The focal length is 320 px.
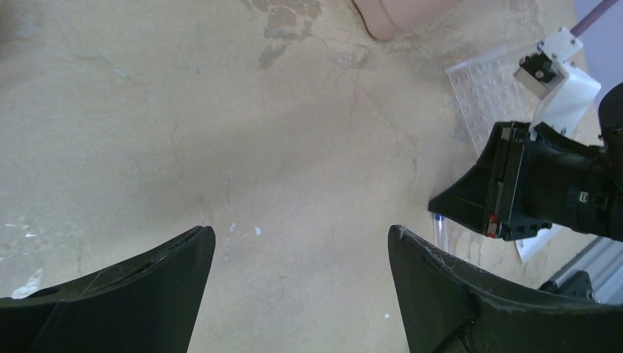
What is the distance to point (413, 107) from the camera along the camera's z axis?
1.150 feet

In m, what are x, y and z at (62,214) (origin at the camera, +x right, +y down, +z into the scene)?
(-0.168, 0.023, 0.206)

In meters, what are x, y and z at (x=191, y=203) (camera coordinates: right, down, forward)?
(-0.096, 0.018, 0.243)

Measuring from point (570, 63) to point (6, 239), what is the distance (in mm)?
417

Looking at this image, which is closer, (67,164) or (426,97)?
(67,164)

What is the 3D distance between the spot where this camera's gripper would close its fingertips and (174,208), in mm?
133

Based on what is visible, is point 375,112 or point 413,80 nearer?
point 375,112

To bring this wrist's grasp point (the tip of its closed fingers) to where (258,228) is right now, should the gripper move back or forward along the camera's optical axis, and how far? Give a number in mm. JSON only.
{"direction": "forward", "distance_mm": 118}

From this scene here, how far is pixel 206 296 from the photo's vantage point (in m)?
0.244

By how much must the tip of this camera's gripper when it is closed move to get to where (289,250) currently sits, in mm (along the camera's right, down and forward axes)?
(-16, 37, 129)

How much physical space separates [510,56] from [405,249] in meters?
0.443

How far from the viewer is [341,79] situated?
1.014 feet

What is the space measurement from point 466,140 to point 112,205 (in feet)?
1.230

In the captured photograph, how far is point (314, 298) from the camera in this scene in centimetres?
28.6

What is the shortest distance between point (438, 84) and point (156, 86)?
0.298 meters

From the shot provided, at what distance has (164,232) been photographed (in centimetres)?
23.3

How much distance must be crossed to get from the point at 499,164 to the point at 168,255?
0.265m

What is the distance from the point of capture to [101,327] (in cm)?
6.9

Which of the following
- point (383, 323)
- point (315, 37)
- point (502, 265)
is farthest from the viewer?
point (502, 265)

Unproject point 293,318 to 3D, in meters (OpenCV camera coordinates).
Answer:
(-0.020, 0.122, 0.276)

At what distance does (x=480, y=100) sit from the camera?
0.403 metres

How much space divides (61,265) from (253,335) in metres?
0.147

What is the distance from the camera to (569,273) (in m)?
0.475

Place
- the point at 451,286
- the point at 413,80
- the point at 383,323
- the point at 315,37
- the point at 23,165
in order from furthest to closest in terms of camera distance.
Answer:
1. the point at 413,80
2. the point at 383,323
3. the point at 315,37
4. the point at 23,165
5. the point at 451,286

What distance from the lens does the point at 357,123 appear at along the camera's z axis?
0.316 metres

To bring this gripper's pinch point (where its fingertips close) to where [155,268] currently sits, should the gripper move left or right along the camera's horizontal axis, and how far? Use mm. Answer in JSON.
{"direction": "left", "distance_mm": 39}

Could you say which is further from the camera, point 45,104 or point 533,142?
point 533,142
